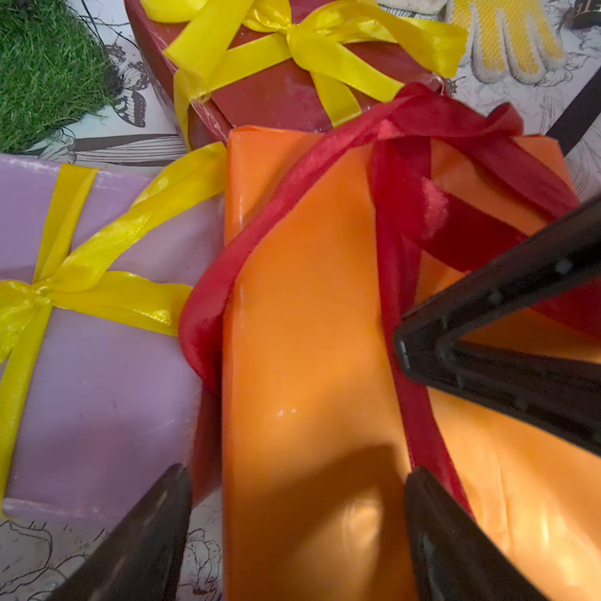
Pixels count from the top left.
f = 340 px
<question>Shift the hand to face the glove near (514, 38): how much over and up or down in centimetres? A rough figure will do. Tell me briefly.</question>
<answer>That's 20 centimeters right and 15 centimeters up.</answer>
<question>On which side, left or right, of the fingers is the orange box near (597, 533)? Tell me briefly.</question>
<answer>Hmm, right.</answer>
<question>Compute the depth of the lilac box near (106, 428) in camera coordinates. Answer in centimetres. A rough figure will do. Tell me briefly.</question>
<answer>Maybe 12 centimeters.</answer>
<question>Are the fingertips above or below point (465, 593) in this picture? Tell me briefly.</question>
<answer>The fingertips appear above point (465, 593) in the picture.</answer>
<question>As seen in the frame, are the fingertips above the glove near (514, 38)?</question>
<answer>No.</answer>
